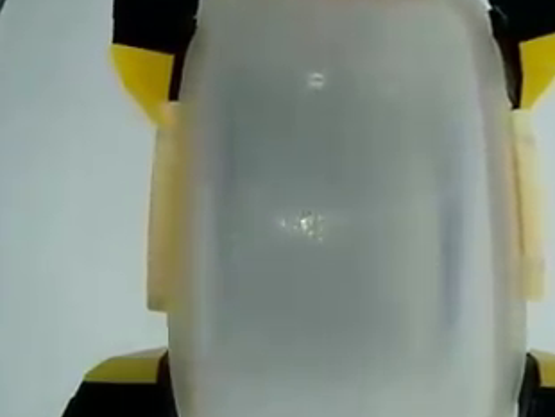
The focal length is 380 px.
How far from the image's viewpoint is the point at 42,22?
0.21 meters

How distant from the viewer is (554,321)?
0.509 feet

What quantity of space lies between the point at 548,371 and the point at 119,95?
0.23 metres

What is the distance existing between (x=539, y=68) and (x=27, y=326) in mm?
269

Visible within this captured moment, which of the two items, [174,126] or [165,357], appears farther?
[174,126]

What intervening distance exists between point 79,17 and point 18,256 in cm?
15.5

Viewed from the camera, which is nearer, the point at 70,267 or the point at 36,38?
the point at 70,267

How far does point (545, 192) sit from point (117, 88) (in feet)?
0.79

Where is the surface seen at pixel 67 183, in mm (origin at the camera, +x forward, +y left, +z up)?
(189, 118, 12)

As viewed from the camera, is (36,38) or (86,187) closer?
(86,187)

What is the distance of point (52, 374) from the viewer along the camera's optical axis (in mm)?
175

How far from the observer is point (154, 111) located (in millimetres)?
122

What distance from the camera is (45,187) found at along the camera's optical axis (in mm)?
190

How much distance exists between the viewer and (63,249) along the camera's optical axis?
7.23 inches

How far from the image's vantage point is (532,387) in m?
0.07

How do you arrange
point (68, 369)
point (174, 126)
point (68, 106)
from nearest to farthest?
1. point (174, 126)
2. point (68, 369)
3. point (68, 106)

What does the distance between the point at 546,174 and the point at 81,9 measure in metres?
0.31

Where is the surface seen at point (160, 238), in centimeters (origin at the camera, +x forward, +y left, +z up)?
(12.2, 3.9, -1.0)

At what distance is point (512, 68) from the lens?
0.10 m

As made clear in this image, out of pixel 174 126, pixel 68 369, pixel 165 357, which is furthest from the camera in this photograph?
pixel 68 369

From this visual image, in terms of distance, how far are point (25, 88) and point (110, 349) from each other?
0.17 m

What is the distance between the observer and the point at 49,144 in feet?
0.64

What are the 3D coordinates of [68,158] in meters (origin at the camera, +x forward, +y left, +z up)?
(0.191, 0.119, 0.026)
